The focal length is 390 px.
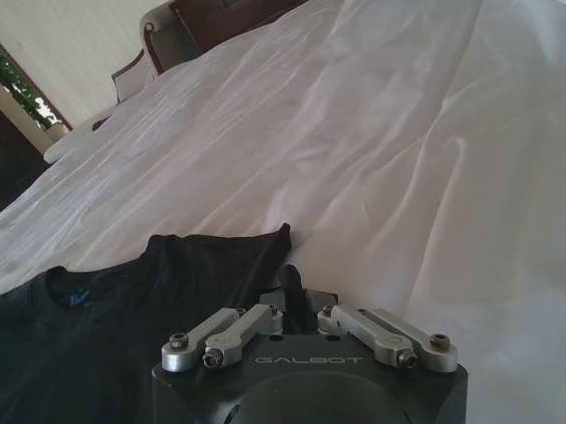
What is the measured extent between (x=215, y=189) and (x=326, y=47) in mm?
377

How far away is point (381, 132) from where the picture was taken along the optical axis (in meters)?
0.38

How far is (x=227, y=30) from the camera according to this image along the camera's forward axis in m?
2.83

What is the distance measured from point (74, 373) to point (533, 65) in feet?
1.62

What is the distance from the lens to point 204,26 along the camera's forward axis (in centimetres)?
285.2

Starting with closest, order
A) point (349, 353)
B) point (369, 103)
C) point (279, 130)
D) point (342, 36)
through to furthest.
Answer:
point (349, 353) < point (369, 103) < point (279, 130) < point (342, 36)

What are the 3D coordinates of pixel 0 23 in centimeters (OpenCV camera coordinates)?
(-265.5, -177.7, 360.3)

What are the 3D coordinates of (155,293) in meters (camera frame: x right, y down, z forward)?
(-0.117, 0.075, 0.357)

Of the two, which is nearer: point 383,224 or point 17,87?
point 383,224

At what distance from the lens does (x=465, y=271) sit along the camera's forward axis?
0.21 meters

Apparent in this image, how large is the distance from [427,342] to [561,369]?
0.08m

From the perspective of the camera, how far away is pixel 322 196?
0.34 meters

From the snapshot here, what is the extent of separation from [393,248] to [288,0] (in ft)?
9.18

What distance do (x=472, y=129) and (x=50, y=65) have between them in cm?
446.2

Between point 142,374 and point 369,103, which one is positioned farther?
point 369,103

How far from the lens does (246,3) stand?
269.8cm

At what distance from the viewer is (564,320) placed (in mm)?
175

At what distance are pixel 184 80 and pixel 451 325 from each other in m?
1.16

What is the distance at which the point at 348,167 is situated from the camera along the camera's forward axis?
359 millimetres

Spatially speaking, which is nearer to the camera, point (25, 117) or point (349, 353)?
point (349, 353)

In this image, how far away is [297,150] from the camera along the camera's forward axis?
0.45 m

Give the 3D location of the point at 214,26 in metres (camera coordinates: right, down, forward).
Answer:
(-0.499, -1.360, 2.837)

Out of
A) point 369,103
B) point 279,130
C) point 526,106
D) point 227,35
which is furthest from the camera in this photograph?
point 227,35
